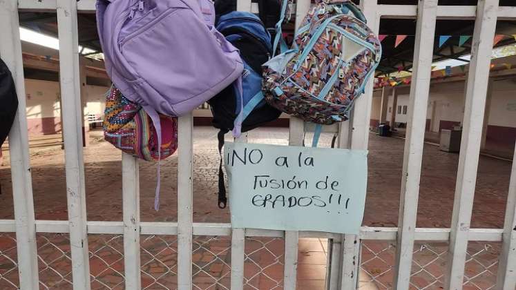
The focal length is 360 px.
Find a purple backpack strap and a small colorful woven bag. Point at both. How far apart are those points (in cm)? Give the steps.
Purple backpack strap: pixel (158, 133), depth ≈ 130.8 cm
Small colorful woven bag: pixel (137, 128), depth ≈ 132.2 cm
Gap in the image plane ≈ 8.3 cm
Depth gap = 132.2 - 130.8 = 1.4 cm
Total distance = sqrt(gap in the image plane^2 + depth gap^2) = sqrt(8.3^2 + 1.4^2) = 8.4 cm
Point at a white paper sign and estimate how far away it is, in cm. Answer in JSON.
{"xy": [295, 188], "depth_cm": 143.8}
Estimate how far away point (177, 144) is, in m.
1.42
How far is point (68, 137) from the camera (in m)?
1.39
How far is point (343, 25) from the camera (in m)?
1.26
